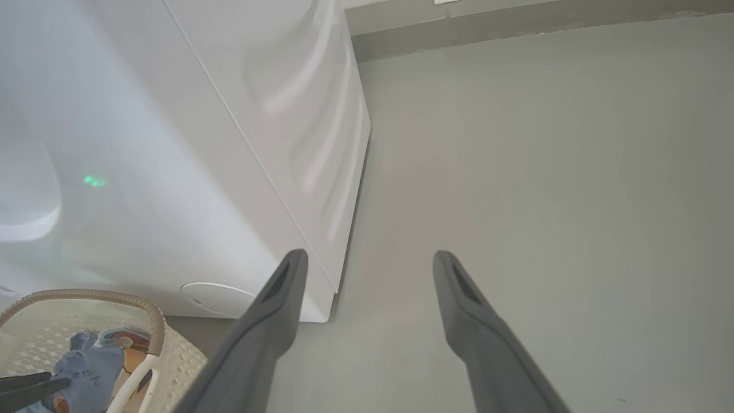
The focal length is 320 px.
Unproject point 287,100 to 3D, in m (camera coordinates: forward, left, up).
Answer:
(0.303, 0.076, 0.102)

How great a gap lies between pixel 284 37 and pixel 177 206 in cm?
18.5

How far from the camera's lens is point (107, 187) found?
0.212 metres

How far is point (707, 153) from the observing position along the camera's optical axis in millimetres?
442

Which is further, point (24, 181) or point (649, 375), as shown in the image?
point (649, 375)

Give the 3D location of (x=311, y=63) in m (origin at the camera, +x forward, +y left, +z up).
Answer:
(0.359, 0.063, 0.162)

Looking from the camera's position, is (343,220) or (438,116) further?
(438,116)

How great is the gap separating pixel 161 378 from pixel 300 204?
20.5 cm

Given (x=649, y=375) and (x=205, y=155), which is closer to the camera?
(x=205, y=155)

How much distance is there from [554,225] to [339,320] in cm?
30.9

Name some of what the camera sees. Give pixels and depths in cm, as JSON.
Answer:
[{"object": "big white washing machine", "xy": [140, 137], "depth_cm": 17.1}, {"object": "smooth grey floor", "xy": [561, 201], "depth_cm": 44.5}, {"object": "grey skirting", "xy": [530, 17], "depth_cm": 74.8}]

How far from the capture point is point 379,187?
54.4 centimetres

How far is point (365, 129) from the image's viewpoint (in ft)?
1.963

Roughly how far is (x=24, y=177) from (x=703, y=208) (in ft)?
2.385

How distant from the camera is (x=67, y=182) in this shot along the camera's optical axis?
213mm

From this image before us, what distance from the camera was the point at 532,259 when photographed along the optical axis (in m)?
0.400

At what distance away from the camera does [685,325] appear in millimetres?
317

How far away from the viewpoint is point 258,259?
0.267 meters
